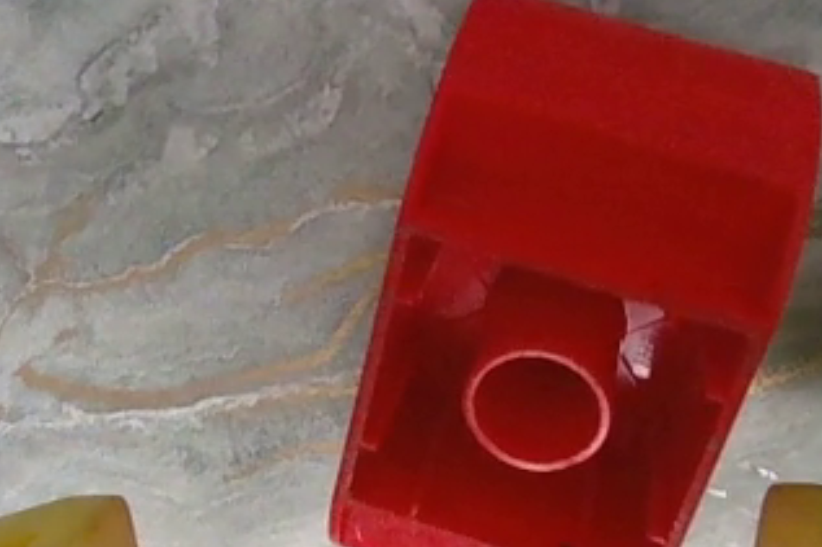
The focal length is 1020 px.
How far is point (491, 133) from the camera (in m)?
0.083
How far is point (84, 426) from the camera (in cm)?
13.1
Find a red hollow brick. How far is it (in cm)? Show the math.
Position in the image: (605, 213)
Endpoints: (389, 260), (758, 368)
Span in the image = sqrt((758 - 389)**2 + (368 - 260)**2) = 384 px
Real span ~ 3.2 cm
Distance from the camera = focal length * real span / span in the image = 1020 * 3.2 / 384 = 8.5 cm
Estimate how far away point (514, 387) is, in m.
0.092
